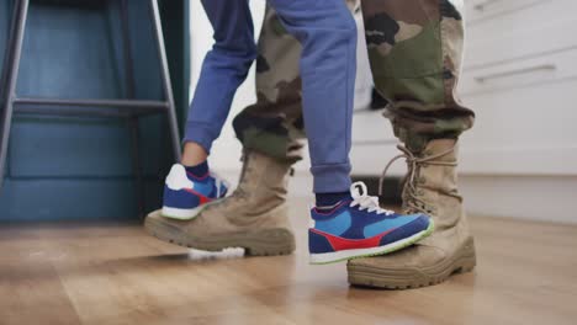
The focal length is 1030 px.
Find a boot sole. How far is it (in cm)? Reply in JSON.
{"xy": [228, 240], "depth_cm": 198.3}
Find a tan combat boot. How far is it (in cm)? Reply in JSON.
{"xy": [238, 214], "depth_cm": 199.7}
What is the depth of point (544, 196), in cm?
280.5
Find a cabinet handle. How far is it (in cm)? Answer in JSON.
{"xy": [515, 72], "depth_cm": 283.1}
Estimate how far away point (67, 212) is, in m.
2.715
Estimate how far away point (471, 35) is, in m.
3.032
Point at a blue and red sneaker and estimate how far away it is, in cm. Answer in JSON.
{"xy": [361, 229], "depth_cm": 167.4}
